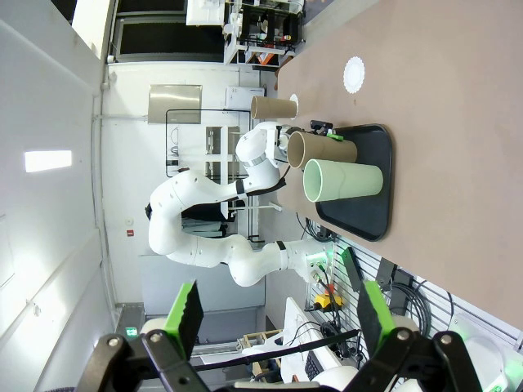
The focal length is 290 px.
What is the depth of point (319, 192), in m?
0.549
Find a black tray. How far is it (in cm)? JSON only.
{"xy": [360, 216], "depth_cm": 69.2}
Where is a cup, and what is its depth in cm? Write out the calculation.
Position in the image: (329, 180)
Edge pixels: (343, 162), (343, 198)
Size in the image = 198 − 162 = 36 px
Physical size ≈ 7.2 cm
Depth = focal length × physical size ÷ size in the image = 290 × 7.2 ÷ 36 = 58.0 cm
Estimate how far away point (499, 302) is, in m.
0.315
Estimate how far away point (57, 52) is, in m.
2.331
